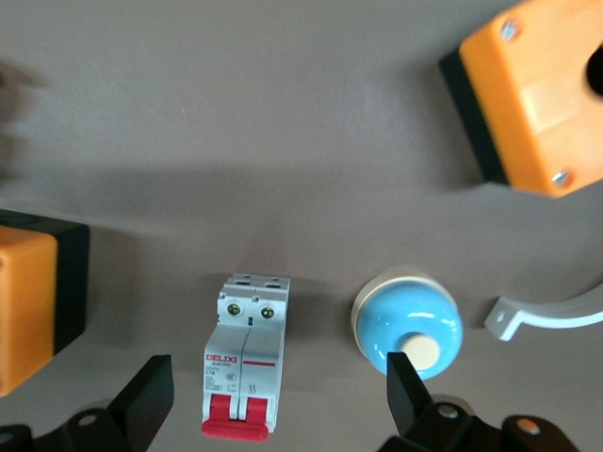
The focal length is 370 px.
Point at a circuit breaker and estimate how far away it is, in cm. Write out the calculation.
Pixel: (246, 354)
Endpoints: (205, 353), (282, 360)
Size in the image = √((282 - 205)² + (360 - 353)²) = 77 px
Actual size ≈ 3.7 cm
Depth = focal length × actual size / size in the image = 370 × 3.7 / 77 = 17.8 cm
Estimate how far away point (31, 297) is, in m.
0.18
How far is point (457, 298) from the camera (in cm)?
22.9
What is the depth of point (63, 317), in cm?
21.4
